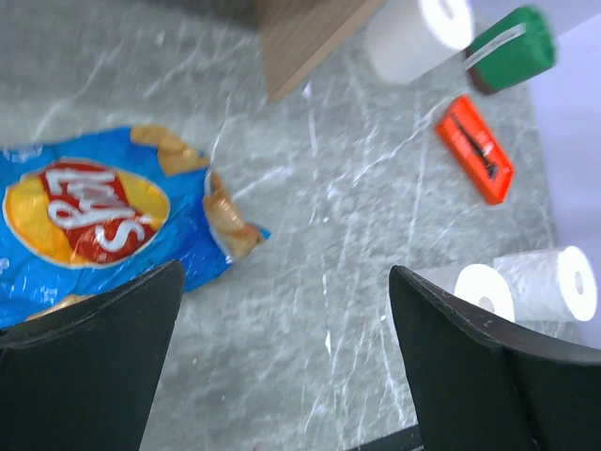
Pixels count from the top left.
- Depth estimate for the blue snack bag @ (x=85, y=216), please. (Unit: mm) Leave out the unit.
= 232
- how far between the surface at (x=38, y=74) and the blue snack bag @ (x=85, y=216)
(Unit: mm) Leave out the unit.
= 163
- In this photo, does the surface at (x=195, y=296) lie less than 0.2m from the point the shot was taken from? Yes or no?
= No
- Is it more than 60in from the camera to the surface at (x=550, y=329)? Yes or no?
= No
